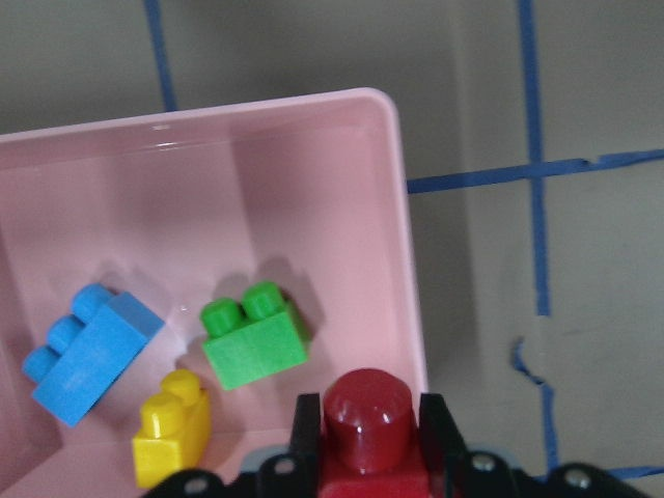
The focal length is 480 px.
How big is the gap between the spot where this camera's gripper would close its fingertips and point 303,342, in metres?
0.178

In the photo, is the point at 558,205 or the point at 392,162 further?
the point at 558,205

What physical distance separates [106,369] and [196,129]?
0.178 metres

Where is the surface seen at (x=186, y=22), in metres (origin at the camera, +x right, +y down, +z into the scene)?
(-0.098, -0.150, 0.318)

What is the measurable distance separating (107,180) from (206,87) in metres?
0.096

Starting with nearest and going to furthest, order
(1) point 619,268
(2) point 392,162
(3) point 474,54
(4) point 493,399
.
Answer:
(2) point 392,162 → (3) point 474,54 → (1) point 619,268 → (4) point 493,399

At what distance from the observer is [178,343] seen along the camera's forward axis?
0.364m

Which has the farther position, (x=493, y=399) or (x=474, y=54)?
(x=493, y=399)

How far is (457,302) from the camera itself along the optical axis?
348 mm

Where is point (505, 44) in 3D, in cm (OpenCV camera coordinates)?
(11.1, -13.3, 31.2)

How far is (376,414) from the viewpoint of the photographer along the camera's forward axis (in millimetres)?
135

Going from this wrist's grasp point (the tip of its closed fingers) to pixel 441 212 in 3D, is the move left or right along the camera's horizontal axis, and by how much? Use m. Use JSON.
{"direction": "right", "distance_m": 0.063}

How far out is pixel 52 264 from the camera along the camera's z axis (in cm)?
35.4

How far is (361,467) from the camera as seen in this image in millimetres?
135

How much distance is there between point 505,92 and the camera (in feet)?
1.043

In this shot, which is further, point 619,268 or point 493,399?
point 493,399

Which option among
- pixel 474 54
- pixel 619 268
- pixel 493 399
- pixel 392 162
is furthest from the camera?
pixel 493 399

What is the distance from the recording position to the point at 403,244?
243 mm

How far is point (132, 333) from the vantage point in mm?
327

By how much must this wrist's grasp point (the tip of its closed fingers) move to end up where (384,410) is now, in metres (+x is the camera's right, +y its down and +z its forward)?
(0.002, -0.012, -0.024)

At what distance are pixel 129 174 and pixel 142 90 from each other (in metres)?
0.058

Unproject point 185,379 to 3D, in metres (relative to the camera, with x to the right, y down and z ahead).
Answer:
(-0.107, 0.093, 0.346)

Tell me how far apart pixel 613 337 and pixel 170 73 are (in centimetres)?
36.3

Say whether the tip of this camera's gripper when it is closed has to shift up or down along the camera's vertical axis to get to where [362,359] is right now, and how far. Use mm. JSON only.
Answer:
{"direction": "down", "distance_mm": 25}

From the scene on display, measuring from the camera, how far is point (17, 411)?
1.249 feet

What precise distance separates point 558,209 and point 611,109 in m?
0.072

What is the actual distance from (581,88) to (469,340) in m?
0.187
